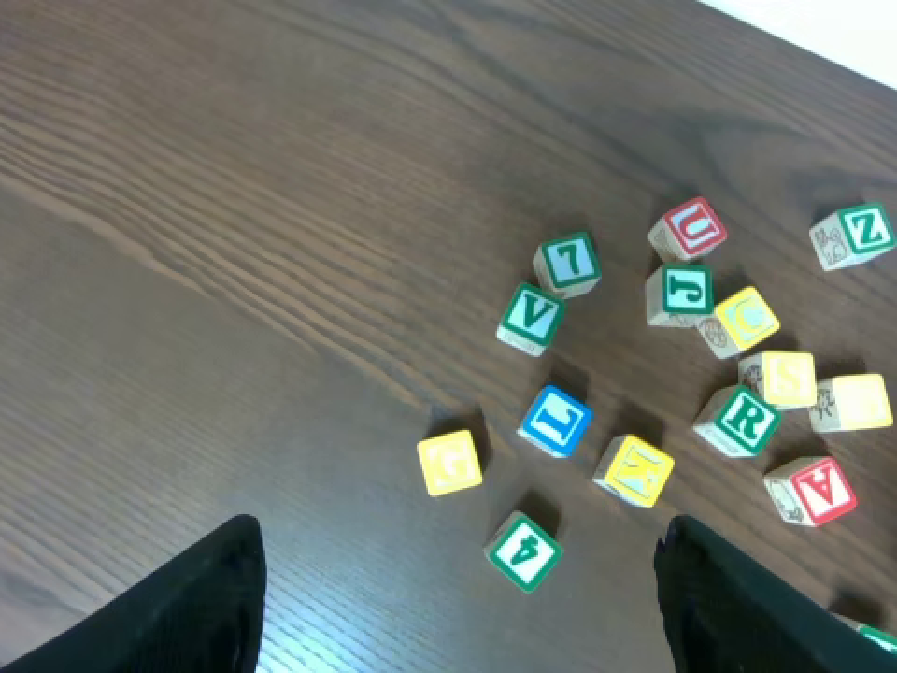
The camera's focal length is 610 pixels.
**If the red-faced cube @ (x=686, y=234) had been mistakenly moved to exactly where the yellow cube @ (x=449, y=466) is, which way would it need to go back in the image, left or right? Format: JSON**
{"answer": "right"}

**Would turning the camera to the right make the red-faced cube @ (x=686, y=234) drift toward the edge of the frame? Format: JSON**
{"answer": "no"}

